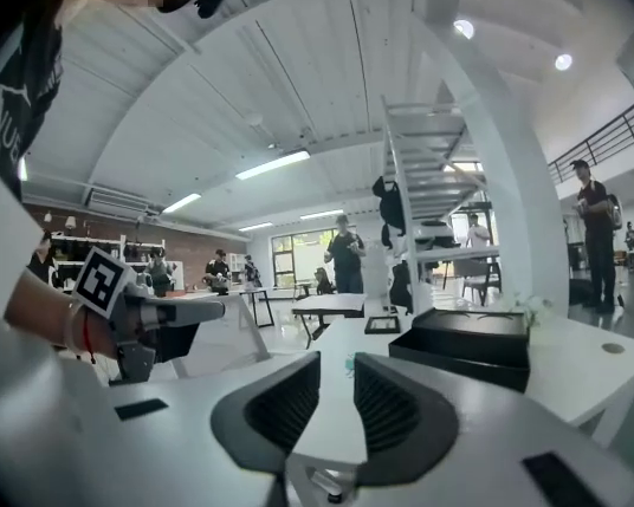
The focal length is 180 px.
Of the spot at pixel [361, 134] and the spot at pixel [336, 155], which sits deeper in the scene?
the spot at pixel [336, 155]
Is it the case that the spot at pixel [270, 170] is closer to the camera than the spot at pixel [440, 193]? True or false?
false
Tell me how far into the scene the spot at pixel [478, 376] sits, measured from the camera.
16 cm
Report the depth value at the spot at pixel [360, 227].
487 cm
How far does the camera sit from the spot at pixel [178, 232]?
430 cm
